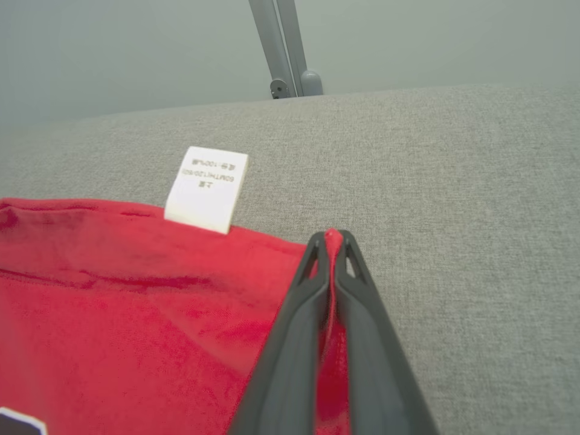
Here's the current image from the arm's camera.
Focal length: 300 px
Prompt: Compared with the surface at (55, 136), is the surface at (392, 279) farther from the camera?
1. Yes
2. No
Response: 2

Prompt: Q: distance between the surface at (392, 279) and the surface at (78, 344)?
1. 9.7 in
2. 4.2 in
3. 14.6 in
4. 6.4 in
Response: 4

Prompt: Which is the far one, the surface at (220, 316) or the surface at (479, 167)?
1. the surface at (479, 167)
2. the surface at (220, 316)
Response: 1

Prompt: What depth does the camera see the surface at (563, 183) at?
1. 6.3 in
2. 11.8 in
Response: 1

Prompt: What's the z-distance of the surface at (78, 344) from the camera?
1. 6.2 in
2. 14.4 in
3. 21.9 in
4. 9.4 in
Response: 1

